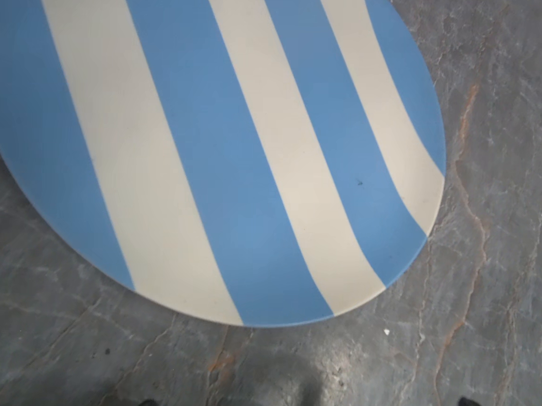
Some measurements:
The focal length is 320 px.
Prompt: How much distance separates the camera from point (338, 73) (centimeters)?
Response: 17.7 centimeters

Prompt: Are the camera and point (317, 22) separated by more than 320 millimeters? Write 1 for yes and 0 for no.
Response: 0

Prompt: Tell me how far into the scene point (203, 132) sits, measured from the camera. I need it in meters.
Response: 0.144 meters

